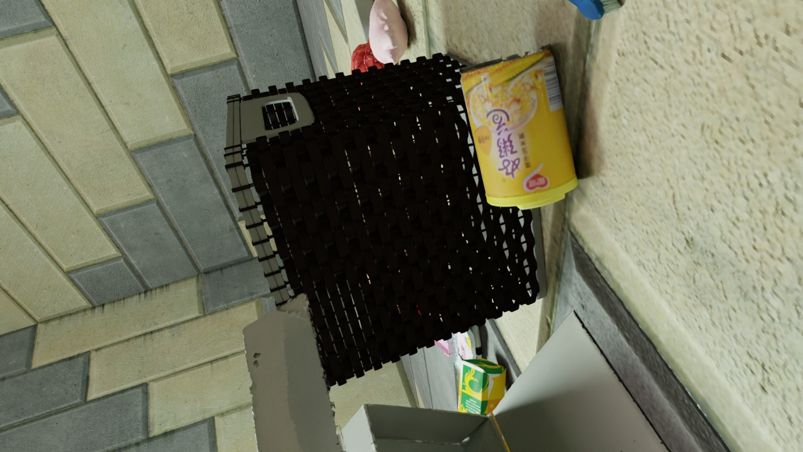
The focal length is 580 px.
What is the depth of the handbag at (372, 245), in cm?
116.2
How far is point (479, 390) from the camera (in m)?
0.812
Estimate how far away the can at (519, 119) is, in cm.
41.5
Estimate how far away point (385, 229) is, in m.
1.006
